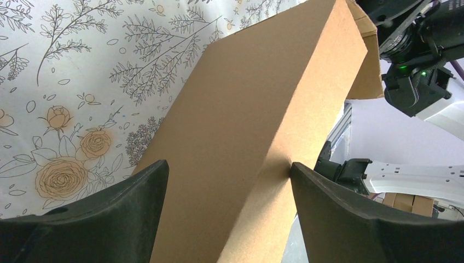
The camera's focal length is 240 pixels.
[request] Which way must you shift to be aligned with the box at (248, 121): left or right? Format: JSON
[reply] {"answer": "right"}
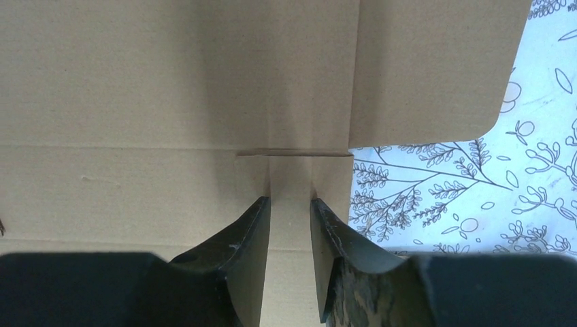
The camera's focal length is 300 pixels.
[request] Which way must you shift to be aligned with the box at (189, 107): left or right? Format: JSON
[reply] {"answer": "left"}
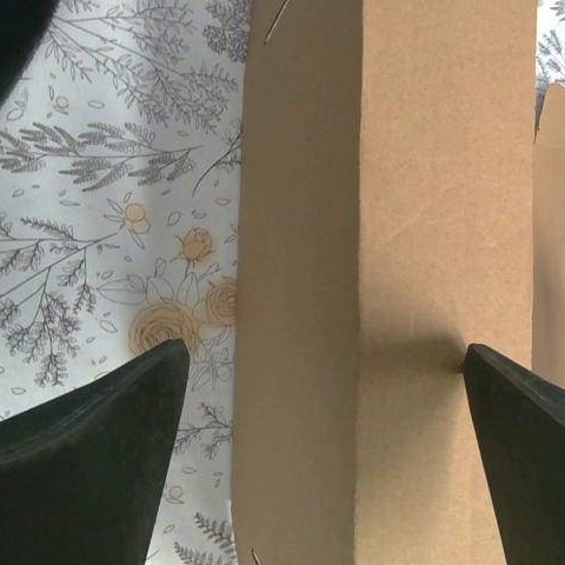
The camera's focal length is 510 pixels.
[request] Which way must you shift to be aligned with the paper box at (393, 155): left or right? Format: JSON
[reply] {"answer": "right"}
